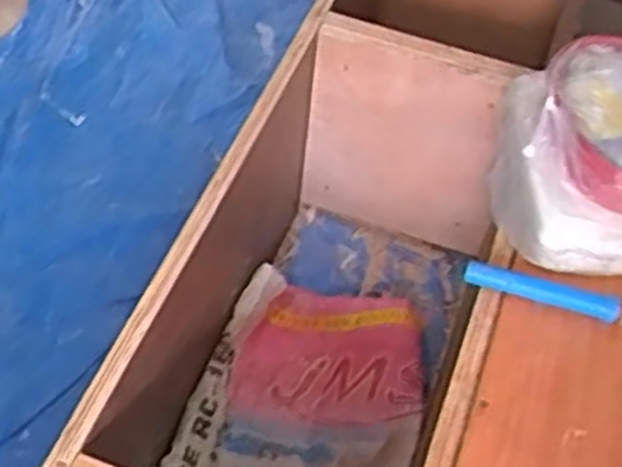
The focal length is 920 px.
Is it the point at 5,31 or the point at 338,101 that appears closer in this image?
the point at 338,101

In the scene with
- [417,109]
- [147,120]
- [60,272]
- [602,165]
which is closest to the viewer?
[602,165]

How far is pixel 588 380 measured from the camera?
75.7 centimetres

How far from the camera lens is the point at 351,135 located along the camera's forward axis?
42.90 inches

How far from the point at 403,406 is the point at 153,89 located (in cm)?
63.3

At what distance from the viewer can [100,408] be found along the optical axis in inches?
29.42

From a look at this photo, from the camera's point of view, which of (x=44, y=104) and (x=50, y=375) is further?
(x=44, y=104)

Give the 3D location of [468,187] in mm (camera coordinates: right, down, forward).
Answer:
(177, -52, 1046)

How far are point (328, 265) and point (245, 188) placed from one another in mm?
157

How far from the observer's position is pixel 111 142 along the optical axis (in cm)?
134.2

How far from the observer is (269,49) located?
58.00 inches

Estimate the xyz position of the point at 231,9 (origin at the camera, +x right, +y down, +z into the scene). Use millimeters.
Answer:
(-132, -371, 1542)

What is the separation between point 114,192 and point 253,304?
307 mm

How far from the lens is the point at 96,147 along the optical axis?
1332 mm

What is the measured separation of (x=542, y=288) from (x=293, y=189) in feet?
1.568

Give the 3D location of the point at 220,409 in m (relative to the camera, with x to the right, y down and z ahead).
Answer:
(-0.103, 0.201, 1.041)

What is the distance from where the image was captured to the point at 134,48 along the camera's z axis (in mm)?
1447

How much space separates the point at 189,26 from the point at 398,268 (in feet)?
1.752

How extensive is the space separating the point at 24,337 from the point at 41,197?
227mm

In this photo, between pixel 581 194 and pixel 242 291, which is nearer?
pixel 581 194

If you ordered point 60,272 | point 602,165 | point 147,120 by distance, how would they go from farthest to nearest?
point 147,120 > point 60,272 > point 602,165

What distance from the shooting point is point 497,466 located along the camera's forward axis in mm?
718

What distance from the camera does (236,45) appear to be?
1502 mm
